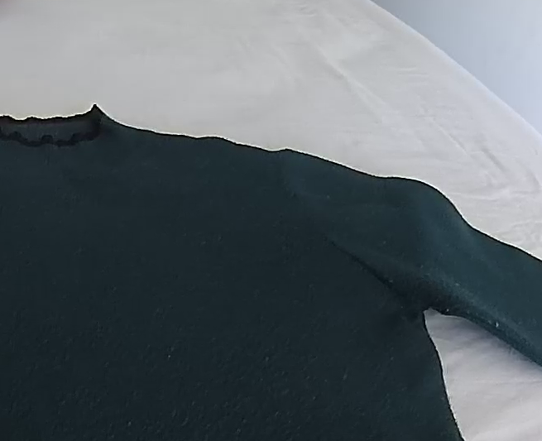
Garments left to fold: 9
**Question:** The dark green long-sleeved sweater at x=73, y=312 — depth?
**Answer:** 25.0 cm

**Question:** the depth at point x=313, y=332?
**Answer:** 28.3 cm

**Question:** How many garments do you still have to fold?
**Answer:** I still have 9 garments left to fold.

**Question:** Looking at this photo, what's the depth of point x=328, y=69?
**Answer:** 65.4 cm

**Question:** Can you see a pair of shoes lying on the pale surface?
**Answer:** No

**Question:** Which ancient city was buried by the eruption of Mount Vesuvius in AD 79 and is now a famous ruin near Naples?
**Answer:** The Roman city of Pompeii was buried by that eruption.

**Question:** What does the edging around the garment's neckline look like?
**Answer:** Dark, wavy and scalloped

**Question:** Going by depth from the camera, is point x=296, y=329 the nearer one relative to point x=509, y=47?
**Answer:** yes

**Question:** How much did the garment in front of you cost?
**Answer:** Can't tell from the photo

